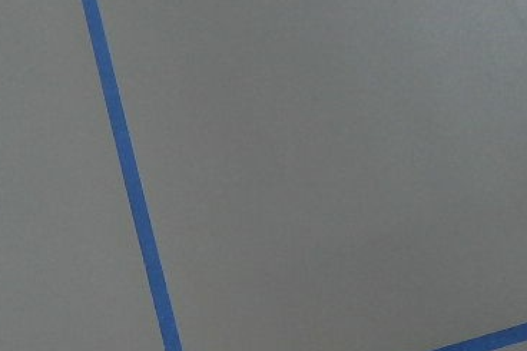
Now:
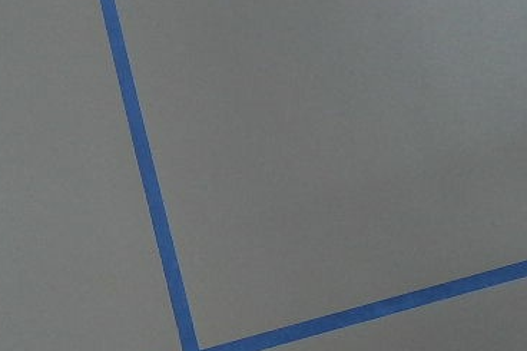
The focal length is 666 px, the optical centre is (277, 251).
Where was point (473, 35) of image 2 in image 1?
[480, 79]
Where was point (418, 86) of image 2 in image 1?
[424, 134]
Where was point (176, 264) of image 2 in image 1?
[174, 326]
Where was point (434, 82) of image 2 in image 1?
[441, 130]
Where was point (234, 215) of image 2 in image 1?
[233, 273]
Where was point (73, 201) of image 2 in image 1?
[66, 259]
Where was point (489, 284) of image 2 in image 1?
[499, 345]
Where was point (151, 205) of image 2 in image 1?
[147, 263]
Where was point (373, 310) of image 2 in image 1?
out of view
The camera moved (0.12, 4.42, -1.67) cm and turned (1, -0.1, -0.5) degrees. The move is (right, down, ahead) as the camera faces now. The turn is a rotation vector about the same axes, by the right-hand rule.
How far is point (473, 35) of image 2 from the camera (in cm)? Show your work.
In image 1: (480, 79)
Lens distortion: small
Corrected for the turn = (480, 79) rotated by (-1, 0.1, 0.5) degrees = (482, 93)
Parallax in y = 93 − 35 = 58 px
Pixels from centre = 93 − 251 = -158 px
Depth = (focal length × move down − pixels from centre × move ahead) ÷ parallax = (666 × 4.42 − (-158) × (-1.67)) ÷ 58 = (2943.72 − 263.86) ÷ 58 = 2679.86 ÷ 58 = 46.2 cm
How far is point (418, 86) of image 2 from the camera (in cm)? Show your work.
In image 1: (424, 134)
Lens distortion: small
Corrected for the turn = (424, 134) rotated by (-1, 0.1, 0.5) degrees = (426, 147)
Parallax in y = 147 − 86 = 61 px
Pixels from centre = 147 − 251 = -104 px
Depth = (focal length × move down − pixels from centre × move ahead) ÷ parallax = (666 × 4.42 − (-104) × (-1.67)) ÷ 61 = (2943.72 − 173.68) ÷ 61 = 2770.04 ÷ 61 = 45.4 cm
